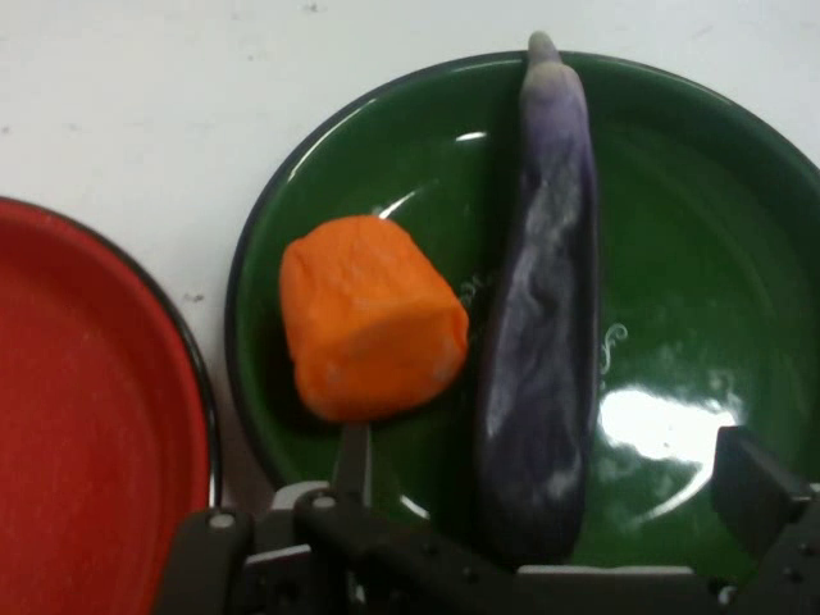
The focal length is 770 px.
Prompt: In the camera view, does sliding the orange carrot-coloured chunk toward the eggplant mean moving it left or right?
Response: right

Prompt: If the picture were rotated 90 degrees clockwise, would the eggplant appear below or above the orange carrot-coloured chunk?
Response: below

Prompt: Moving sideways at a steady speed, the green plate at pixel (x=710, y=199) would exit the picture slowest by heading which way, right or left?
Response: left

